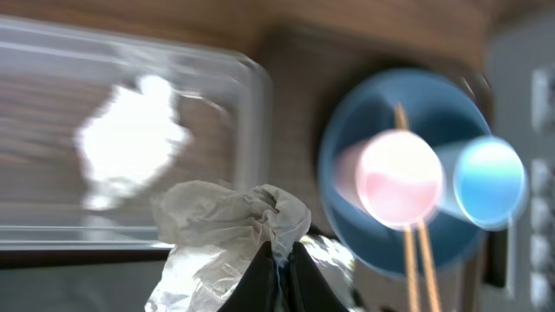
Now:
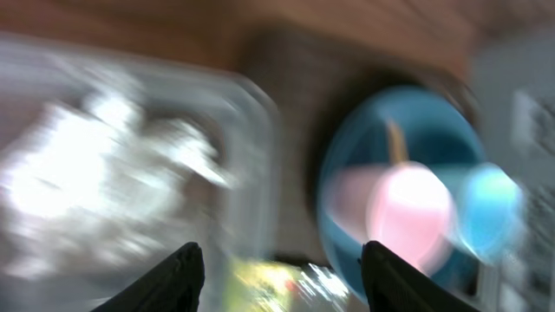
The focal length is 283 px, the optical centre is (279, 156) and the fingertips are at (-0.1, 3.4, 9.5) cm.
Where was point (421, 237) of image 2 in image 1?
[414, 204]
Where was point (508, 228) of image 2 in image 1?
[514, 202]
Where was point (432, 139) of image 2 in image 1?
[438, 120]
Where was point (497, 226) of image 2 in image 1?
[500, 199]
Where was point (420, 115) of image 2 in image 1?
[422, 95]
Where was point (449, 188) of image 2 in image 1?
[445, 159]
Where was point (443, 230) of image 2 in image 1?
[435, 197]
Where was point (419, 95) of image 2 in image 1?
[420, 76]
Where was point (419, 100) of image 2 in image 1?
[419, 81]
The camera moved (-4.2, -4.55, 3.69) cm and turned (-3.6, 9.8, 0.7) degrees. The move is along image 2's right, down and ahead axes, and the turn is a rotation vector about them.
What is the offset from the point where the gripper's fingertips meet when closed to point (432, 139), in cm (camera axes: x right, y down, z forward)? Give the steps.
In image 1: (438, 120)
Lens distortion: small
Corrected for the turn = (438, 120) rotated by (3.6, -9.8, -0.7) degrees = (380, 104)
Disparity in x = 380 - 432 = -52 px
Pixels from centre = 380 - 279 = 101 px
Depth = (focal length * move right - pixels from centre * move ahead) / disparity = (283 * (-4.2) - 101 * 3.69) / (-52) = (-1188.6 - 372.69) / (-52) = -1561.29 / (-52) = 30.0 cm
Right of the camera = (x - centre x) * depth / focal length = (432 - 279) * 30.0 / 283 = 16.2 cm
Down from the camera = (y - centre y) * depth / focal length = (139 - 156) * 30.0 / 283 = -1.8 cm
From the fingertips = (right, down, depth) - fingertips = (16.2, -1.8, 30.0) - (-0.1, 3.4, 9.5) = (16.3, -5.2, 20.5) cm
Between the fingers? no
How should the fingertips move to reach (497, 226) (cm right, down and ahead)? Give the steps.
In image 1: (500, 199)
Lens distortion: small
Corrected for the turn = (500, 199) rotated by (3.6, -9.8, -0.7) degrees = (430, 175)
Disparity in x = 430 - 497 = -67 px
Pixels from centre = 430 - 279 = 151 px
Depth = (focal length * move right - pixels from centre * move ahead) / disparity = (283 * (-4.2) - 151 * 3.69) / (-67) = (-1188.6 - 557.19) / (-67) = -1745.79 / (-67) = 26.1 cm
Right of the camera: about 20.4 cm
Down from the camera: about 6.6 cm
From the fingertips = (right, down, depth) - fingertips = (20.4, 6.6, 26.1) - (-0.1, 3.4, 9.5) = (20.5, 3.2, 16.6) cm
Between the fingers? no
